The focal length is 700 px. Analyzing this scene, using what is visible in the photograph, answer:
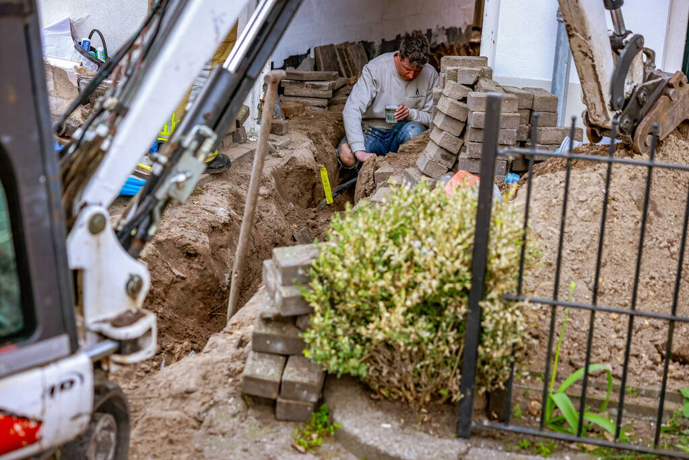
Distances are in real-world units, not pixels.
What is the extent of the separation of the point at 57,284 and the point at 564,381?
7.41 feet

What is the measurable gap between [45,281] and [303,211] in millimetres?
6018

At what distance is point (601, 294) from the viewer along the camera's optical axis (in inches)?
163

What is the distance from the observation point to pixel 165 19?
2787mm

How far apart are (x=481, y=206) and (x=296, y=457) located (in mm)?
1381

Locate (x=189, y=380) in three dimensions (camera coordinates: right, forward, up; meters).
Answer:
(-0.80, 3.61, -0.78)

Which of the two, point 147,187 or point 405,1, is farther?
point 405,1

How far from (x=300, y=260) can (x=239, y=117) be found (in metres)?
4.85

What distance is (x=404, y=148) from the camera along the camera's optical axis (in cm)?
835

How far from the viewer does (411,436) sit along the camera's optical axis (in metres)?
3.14

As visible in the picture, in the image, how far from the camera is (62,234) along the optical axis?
2170 millimetres

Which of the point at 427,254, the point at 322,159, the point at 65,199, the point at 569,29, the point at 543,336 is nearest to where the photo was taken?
the point at 65,199

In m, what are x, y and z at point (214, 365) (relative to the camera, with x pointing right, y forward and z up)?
(-0.69, 3.70, -0.72)

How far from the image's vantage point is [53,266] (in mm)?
2148

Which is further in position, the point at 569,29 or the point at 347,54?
the point at 347,54

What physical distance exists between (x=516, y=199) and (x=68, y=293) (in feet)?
12.2

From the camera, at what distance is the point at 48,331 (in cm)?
220

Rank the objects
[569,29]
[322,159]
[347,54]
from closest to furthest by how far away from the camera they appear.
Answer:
1. [569,29]
2. [322,159]
3. [347,54]

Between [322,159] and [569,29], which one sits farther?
[322,159]

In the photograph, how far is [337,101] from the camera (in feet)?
35.5

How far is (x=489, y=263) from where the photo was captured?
121 inches

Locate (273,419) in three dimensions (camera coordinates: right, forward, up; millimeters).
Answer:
(-345, 3371, -917)

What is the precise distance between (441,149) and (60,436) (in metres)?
5.11
